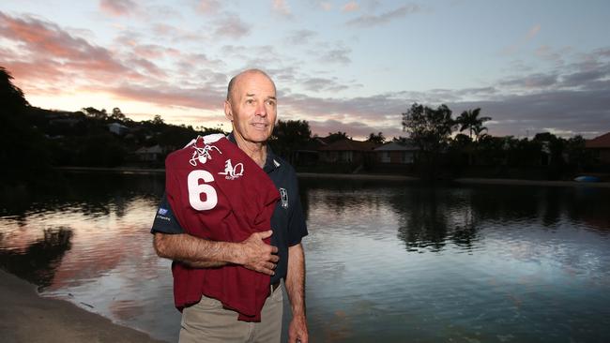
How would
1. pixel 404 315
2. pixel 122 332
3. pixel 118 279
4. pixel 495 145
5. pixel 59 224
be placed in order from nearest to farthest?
pixel 122 332 < pixel 404 315 < pixel 118 279 < pixel 59 224 < pixel 495 145

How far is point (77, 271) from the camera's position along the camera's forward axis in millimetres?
12672

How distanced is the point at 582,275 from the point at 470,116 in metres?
65.5

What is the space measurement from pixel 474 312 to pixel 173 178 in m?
9.20

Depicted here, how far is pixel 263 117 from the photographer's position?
2.57 meters

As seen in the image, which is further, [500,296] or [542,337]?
[500,296]

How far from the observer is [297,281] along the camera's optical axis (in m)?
2.90

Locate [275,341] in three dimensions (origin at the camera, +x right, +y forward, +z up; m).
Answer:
(-0.18, 2.61, -1.02)

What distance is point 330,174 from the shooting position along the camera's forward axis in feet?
245

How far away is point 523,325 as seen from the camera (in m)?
8.96

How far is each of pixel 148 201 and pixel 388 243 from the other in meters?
21.1

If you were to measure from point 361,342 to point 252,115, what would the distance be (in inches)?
265

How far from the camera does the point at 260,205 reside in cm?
229

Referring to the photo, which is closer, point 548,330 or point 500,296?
point 548,330

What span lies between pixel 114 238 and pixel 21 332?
37.3 ft

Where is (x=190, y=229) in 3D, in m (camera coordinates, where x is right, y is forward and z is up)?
(-0.58, 2.21, -0.29)

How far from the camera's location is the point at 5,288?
10.1 metres

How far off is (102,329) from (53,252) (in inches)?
347

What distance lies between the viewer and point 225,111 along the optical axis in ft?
9.16

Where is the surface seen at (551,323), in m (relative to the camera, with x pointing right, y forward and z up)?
(5.16, 9.11, -3.19)

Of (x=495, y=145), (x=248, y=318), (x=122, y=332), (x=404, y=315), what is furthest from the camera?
(x=495, y=145)

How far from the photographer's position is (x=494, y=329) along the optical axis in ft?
28.6

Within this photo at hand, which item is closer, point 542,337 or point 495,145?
point 542,337
